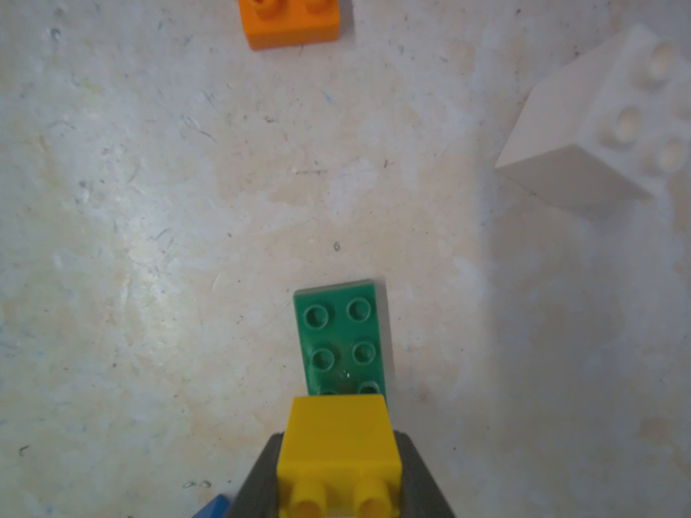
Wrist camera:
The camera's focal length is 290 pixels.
the surface at 410,190 z-depth: 12 centimeters
true distance the surface at 585,207 to the surface at 575,301: 4 centimeters
camera-to-surface at 267,246 distance: 11 centimeters
range to the surface at 151,244: 11 centimeters
